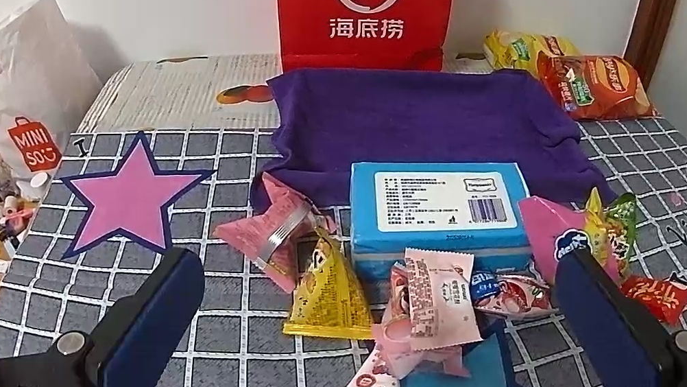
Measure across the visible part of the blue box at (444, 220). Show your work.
Physical size: about 13.8 cm
Opposite edges: (351, 222), (520, 219)
Size in pixels = sqrt((520 - 351)^2 + (222 - 219)^2) = 169 px
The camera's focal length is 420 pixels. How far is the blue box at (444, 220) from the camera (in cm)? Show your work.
Depth = focal length * physical size / size in pixels = 420 * 13.8 / 169 = 34.3 cm
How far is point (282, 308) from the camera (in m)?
0.311
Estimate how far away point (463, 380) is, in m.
0.267
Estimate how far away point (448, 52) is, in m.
0.708
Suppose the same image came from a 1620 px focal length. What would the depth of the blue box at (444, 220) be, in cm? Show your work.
Depth = focal length * physical size / size in pixels = 1620 * 13.8 / 169 = 132.3 cm
